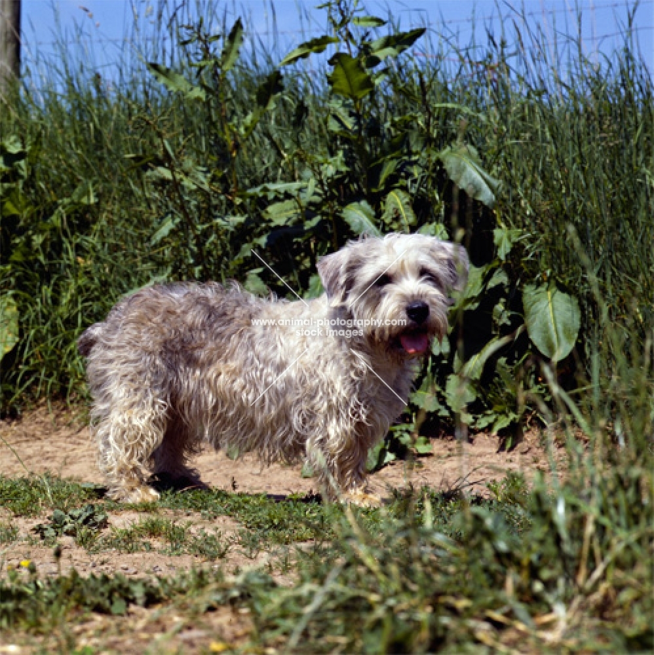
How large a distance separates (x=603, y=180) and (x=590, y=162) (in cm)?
19

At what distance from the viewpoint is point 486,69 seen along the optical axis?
23.5 feet

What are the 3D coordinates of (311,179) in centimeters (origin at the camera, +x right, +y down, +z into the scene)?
(-11, -109, 641)

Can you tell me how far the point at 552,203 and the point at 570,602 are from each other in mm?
4251

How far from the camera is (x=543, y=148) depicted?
21.0 ft

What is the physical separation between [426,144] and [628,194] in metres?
1.51

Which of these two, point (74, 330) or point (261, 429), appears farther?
point (74, 330)

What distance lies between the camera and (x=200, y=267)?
691 centimetres

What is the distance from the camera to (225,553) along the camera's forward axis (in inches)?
159

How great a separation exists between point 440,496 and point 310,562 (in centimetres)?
157

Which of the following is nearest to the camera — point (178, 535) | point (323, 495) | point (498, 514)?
point (498, 514)

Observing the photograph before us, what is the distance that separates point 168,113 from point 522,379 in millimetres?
3818

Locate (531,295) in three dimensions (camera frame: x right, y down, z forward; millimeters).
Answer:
(1439, -229, 6105)

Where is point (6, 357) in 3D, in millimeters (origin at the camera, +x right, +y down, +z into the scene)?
(-2845, 264, 7680)

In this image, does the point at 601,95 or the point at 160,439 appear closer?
the point at 160,439

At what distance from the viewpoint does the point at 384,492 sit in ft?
18.5

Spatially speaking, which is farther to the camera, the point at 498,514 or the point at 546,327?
the point at 546,327

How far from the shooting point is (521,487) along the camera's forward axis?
4645mm

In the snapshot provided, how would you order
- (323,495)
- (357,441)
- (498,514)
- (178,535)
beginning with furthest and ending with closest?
(357,441) → (178,535) → (323,495) → (498,514)

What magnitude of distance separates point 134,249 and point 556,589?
595 cm

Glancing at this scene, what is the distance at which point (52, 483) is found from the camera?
532 cm

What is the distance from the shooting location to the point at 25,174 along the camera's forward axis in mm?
7828

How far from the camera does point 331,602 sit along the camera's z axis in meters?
2.29
